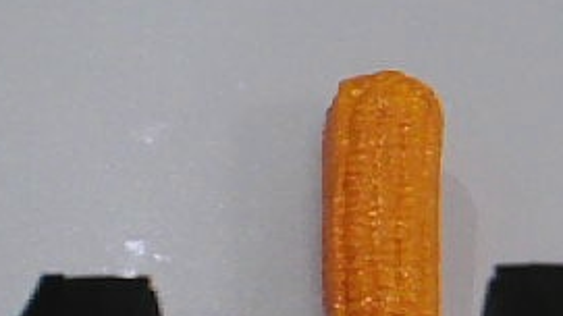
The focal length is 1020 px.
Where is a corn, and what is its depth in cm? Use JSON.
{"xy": [385, 121], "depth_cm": 37.8}
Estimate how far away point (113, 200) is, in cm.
41.1
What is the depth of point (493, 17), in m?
0.469
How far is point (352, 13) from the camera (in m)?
0.475
